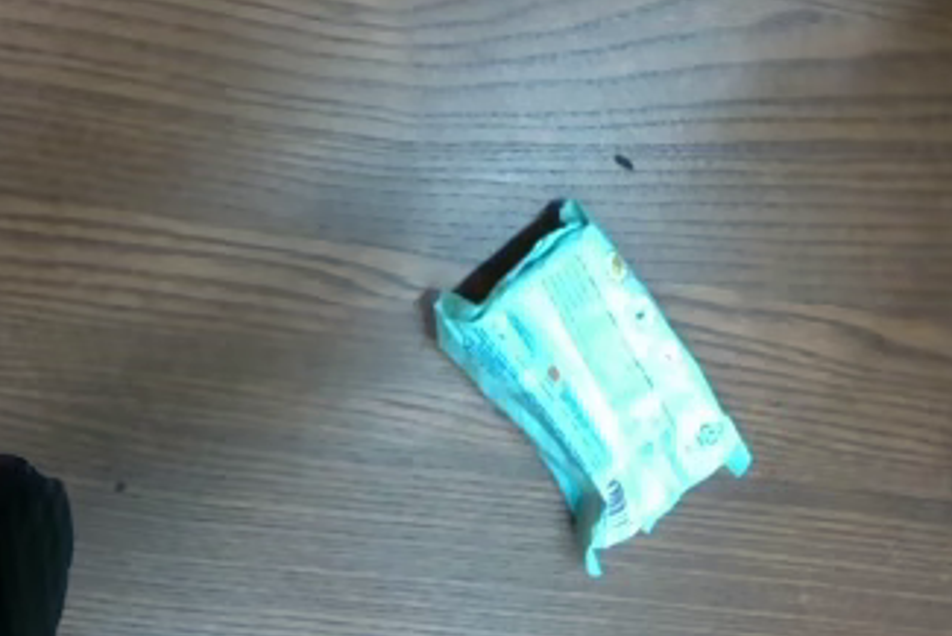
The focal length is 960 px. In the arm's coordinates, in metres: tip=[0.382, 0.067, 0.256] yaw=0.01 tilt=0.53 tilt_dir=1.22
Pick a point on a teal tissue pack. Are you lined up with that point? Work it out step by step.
Teal tissue pack: pixel (555, 332)
Going straight down, the gripper lands at: (364, 294)
Offset right in the image ≈ 0.065 m
Offset up in the image ≈ -0.012 m
Image right, in the arm's axes = (cos(yaw), sin(yaw)) = (cos(0.01), sin(0.01)) = (1.000, 0.010)
Image up, in the arm's axes = (-sin(yaw), cos(yaw)) = (-0.010, 1.000)
Move = offset right × image right + offset up × image up = 0.065 × (1.000, 0.010) + (-0.012) × (-0.010, 1.000) = (0.065, -0.011) m
Target = tip + move = (0.382, 0.067) + (0.065, -0.011) = (0.447, 0.056) m
Distance to move = √(0.065² + (-0.011)²) = 0.066 m
Lined up (within 0.02 m)? 0.066 ≥ 0.02, so no
